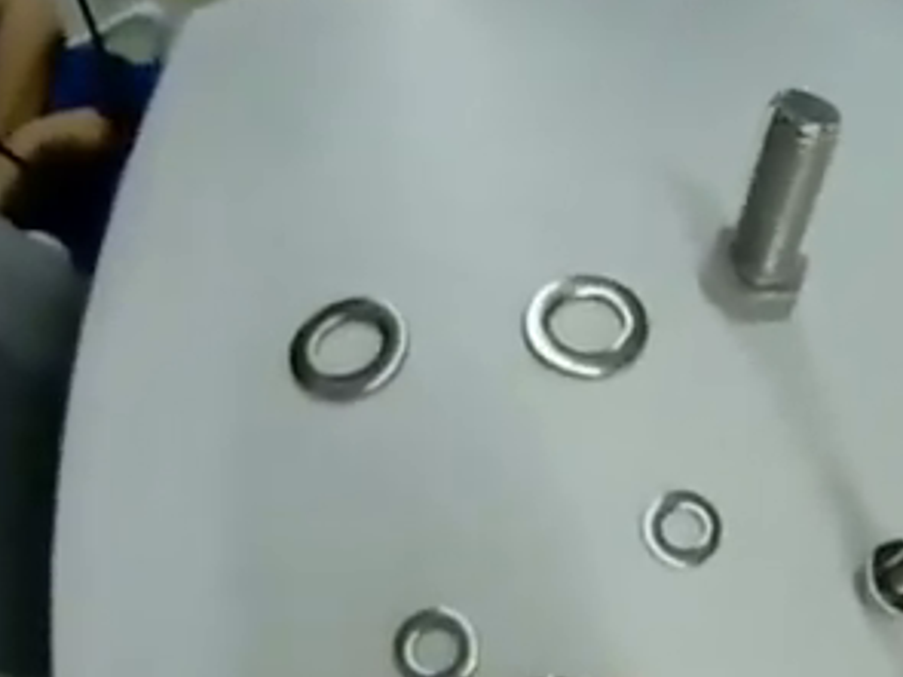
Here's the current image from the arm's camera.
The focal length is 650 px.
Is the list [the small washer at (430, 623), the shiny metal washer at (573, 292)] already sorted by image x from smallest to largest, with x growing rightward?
yes

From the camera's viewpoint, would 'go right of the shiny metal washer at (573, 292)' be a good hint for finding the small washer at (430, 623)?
no

